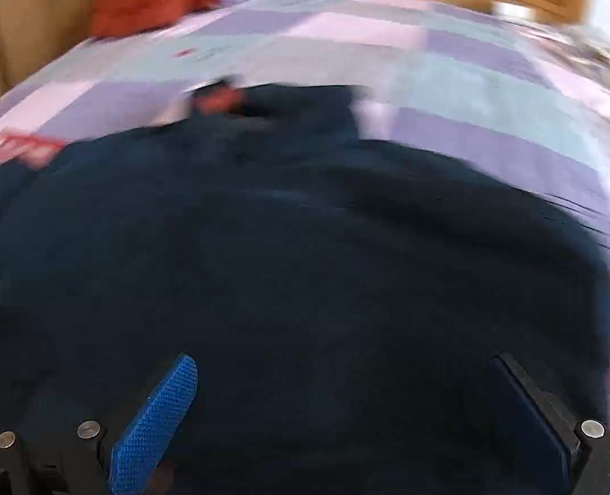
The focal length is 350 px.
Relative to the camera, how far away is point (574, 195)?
30.3cm

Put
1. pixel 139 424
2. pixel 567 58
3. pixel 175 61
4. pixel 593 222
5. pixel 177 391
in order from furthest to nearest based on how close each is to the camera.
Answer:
pixel 567 58 → pixel 175 61 → pixel 593 222 → pixel 177 391 → pixel 139 424

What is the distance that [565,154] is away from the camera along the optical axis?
14.31 inches

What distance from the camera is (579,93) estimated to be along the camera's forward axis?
1.828ft

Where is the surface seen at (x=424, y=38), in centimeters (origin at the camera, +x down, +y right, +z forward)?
(-51.0, 27.3, 69.7)

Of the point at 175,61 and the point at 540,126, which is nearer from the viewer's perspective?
the point at 540,126

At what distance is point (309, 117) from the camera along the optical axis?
0.31m

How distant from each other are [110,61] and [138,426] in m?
0.96

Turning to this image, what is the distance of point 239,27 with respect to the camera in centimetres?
78.3

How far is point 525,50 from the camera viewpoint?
0.74 meters

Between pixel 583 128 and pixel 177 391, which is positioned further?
pixel 583 128

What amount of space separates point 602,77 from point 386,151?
1079 mm

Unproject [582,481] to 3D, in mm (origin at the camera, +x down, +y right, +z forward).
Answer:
(46, 52, 39)

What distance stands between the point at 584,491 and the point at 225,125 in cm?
35.3

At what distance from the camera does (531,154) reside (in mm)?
354

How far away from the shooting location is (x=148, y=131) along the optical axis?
35.1 centimetres

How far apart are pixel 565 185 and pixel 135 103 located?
2.091 ft

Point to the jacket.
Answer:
[298,268]
